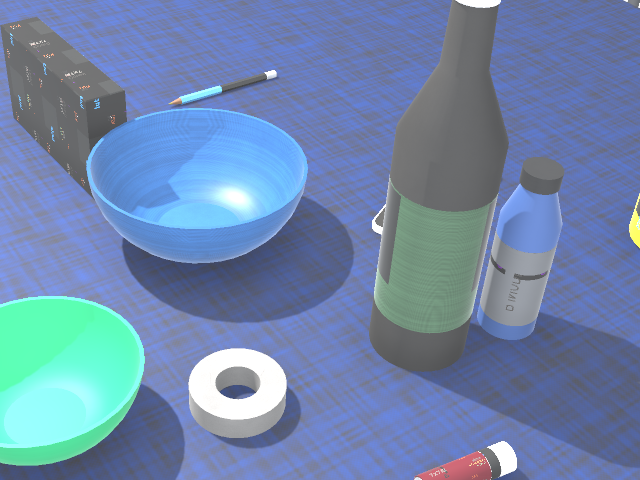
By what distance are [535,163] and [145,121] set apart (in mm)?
356

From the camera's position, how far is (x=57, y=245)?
2.693ft

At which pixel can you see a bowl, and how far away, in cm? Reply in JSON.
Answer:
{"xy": [197, 182], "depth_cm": 88.7}

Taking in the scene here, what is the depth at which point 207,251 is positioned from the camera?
0.757 metres

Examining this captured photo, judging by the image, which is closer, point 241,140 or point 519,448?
point 519,448

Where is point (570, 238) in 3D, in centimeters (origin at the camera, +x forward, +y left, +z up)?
(87.8, -22.8, 0.1)

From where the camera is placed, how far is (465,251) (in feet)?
2.177

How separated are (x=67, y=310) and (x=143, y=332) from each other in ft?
0.236

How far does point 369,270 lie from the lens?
2.697 feet

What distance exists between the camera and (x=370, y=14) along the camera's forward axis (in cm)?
123.4

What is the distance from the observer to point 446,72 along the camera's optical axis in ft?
1.992

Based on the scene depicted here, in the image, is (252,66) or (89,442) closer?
(89,442)

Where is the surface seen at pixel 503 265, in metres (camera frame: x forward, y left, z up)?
(0.728, -0.139, -0.019)

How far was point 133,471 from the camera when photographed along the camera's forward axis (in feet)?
2.094

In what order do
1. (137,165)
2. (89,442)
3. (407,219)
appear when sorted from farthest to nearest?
(137,165) → (407,219) → (89,442)

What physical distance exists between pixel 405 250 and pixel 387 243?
2.0 centimetres

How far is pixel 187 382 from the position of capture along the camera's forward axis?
0.705 meters

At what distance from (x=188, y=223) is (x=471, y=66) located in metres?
0.342
